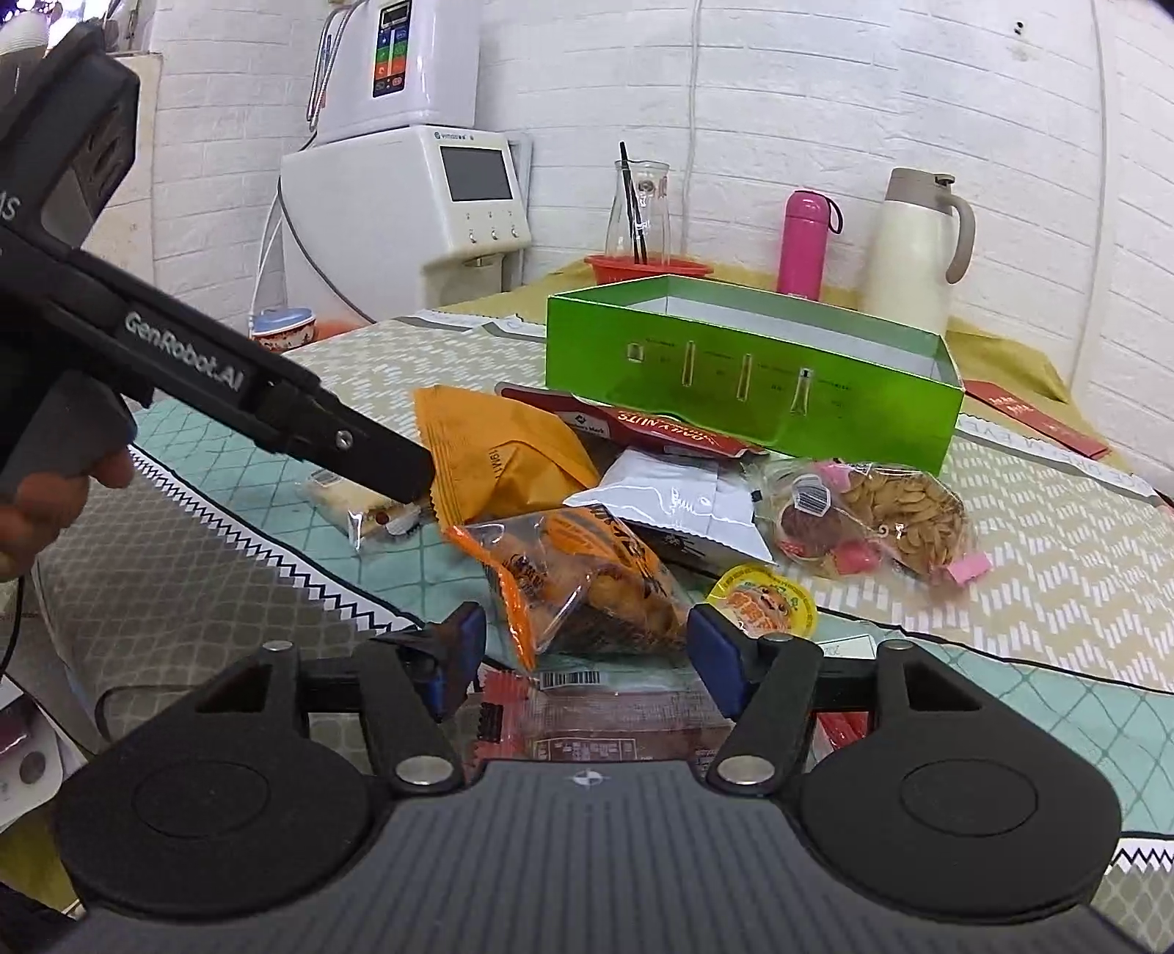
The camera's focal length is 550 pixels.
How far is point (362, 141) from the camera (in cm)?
71.5
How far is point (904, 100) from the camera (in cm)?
55.6
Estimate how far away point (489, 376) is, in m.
0.423
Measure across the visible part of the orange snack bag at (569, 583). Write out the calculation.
Actual span ≈ 4.5 cm
Edge pixels: (560, 510), (578, 654)
Span in the image = √((578 - 560)² + (654 - 510)²) = 145 px
